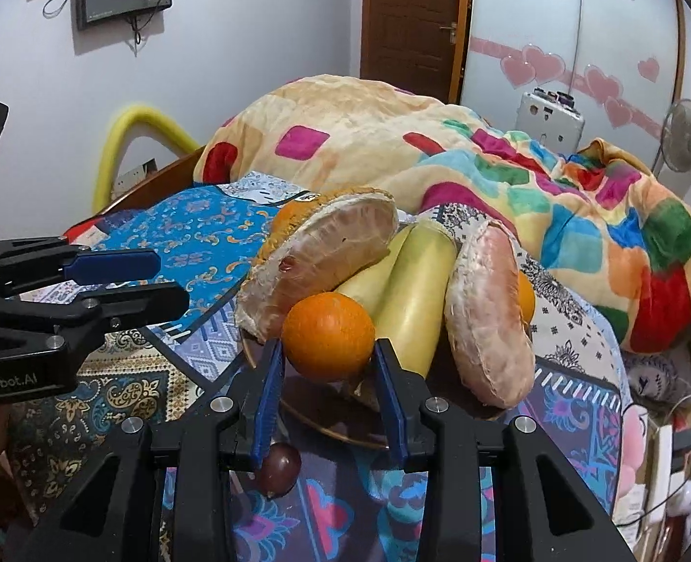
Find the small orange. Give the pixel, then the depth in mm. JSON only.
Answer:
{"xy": [327, 327], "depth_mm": 104}

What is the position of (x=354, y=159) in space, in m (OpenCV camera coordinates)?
(0.016, -0.198, 0.467)

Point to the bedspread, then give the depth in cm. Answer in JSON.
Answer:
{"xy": [186, 229], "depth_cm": 27.2}

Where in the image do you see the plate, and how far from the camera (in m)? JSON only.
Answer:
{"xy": [312, 422], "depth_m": 0.127}

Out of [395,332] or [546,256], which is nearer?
[395,332]

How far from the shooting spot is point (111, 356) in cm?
15.9

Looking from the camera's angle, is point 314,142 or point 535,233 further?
point 314,142

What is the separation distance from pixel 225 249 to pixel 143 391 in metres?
0.145

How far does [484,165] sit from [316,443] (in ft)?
1.888

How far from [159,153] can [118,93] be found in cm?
36.4

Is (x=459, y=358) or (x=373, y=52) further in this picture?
(x=373, y=52)

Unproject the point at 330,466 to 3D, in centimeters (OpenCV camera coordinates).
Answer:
(-0.6, 9.3, 13.1)

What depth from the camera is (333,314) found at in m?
0.108

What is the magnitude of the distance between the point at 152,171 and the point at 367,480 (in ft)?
4.613

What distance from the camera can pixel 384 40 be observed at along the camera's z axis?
1932 millimetres

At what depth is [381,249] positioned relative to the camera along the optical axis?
182mm

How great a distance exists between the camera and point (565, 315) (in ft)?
0.708

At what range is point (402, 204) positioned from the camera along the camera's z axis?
0.398 metres

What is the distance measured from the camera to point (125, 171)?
0.938m

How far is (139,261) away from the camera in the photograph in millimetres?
139
